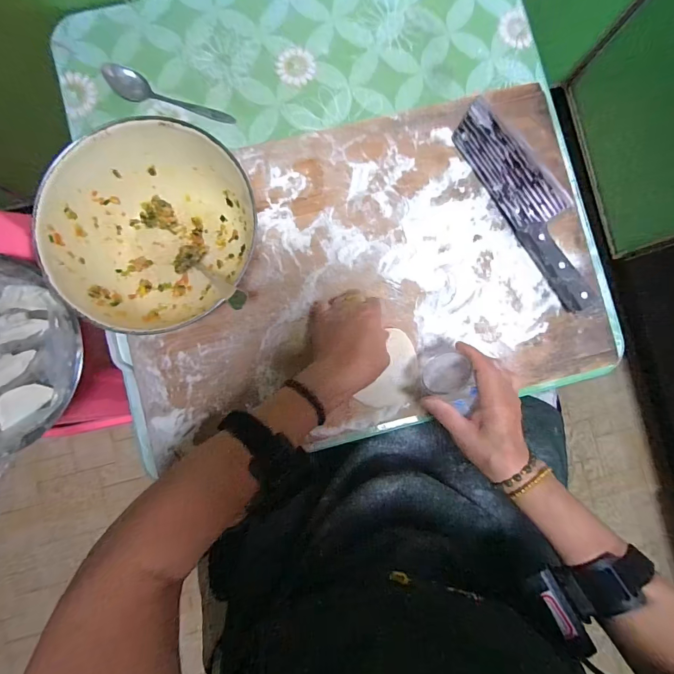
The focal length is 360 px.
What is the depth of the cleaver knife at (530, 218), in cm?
43.6
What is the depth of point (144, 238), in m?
0.339
